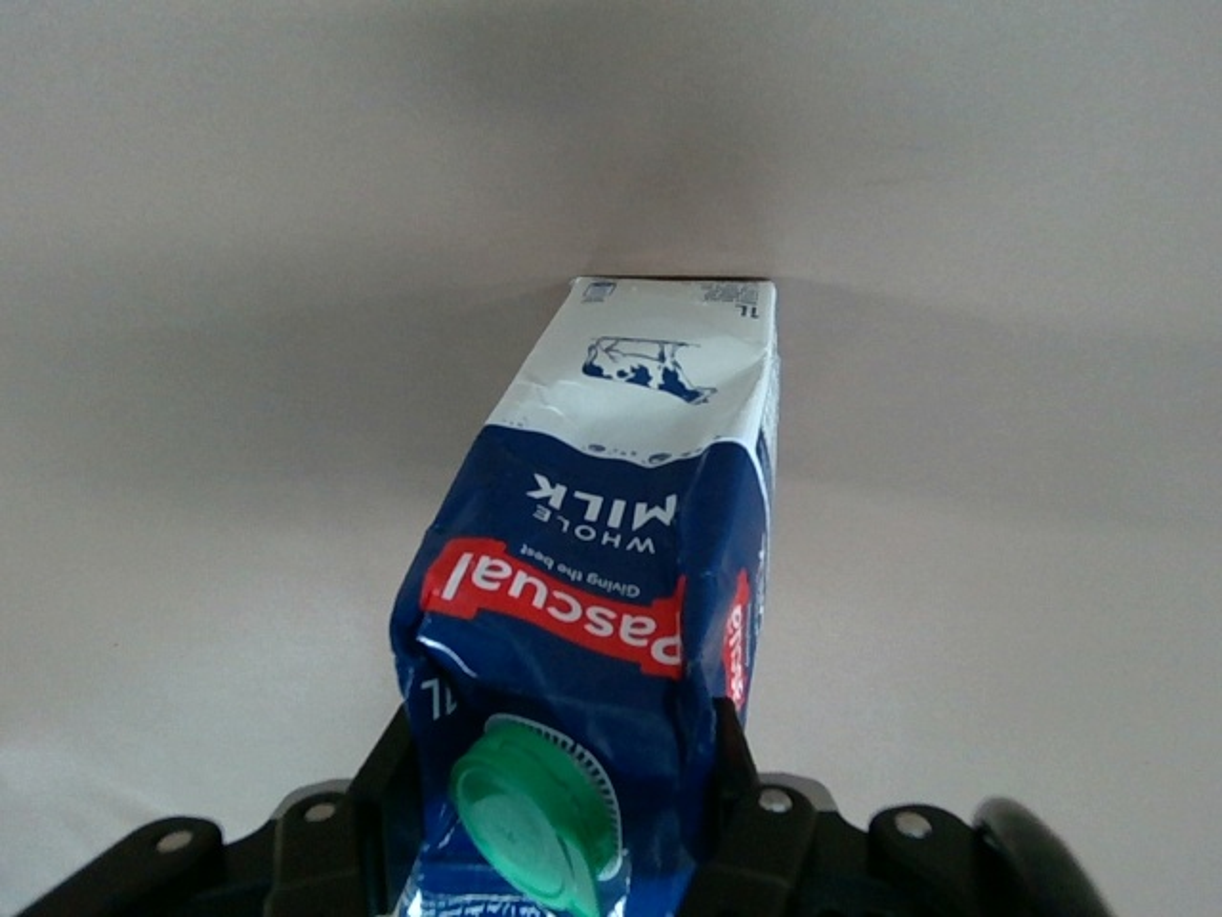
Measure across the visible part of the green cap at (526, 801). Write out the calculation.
True size ≈ 3.3 cm
Edges: (467, 754), (617, 873)
Apparent size = √((617 − 467)² + (873 − 754)²) = 191 px
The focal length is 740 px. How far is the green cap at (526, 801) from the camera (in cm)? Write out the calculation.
Distance = focal length × true size / apparent size = 740 × 3.3 / 191 = 12.8 cm
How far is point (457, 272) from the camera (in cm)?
28.0
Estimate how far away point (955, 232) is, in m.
0.24
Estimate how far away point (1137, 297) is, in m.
0.25
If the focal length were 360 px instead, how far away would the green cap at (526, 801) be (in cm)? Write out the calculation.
Distance = focal length × true size / apparent size = 360 × 3.3 / 191 = 6.2 cm
